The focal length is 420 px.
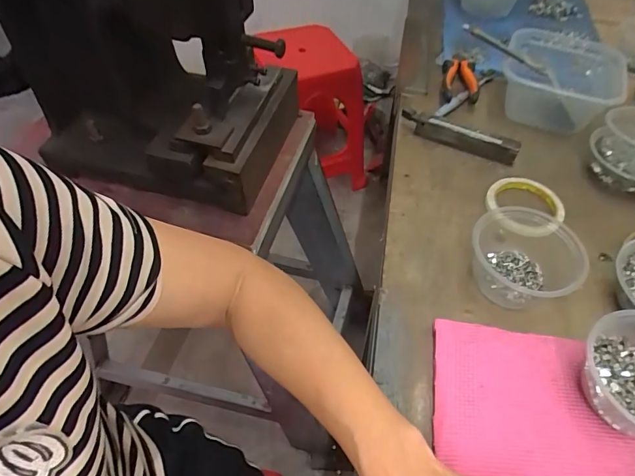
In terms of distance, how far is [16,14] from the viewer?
511mm

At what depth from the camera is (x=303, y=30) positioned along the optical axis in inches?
50.52

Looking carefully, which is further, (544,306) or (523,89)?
(523,89)

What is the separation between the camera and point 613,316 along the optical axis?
1.181 feet

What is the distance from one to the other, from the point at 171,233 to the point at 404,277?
25.2cm

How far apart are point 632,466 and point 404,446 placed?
0.718 ft

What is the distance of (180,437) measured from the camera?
1.693ft

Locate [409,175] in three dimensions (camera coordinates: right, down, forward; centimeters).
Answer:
(12.6, -8.3, 56.8)

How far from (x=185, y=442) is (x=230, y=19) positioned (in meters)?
0.503

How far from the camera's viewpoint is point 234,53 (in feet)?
1.749

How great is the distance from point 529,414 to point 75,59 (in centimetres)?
63.3

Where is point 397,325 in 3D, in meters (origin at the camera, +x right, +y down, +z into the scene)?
(0.086, 0.093, 0.439)

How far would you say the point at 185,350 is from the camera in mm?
1146

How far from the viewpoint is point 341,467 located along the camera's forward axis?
0.955 metres

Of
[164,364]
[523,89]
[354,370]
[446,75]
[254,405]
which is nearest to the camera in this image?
[354,370]

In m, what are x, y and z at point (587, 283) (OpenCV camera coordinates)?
(0.305, 0.052, 0.452)

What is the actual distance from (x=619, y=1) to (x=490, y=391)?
3.735 feet

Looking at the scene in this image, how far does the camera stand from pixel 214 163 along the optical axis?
525mm

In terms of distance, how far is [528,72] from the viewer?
639mm

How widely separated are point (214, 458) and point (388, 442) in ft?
1.074

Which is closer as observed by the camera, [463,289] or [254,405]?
[463,289]

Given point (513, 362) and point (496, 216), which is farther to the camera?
point (496, 216)

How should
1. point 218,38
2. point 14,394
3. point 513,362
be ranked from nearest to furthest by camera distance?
point 14,394
point 513,362
point 218,38
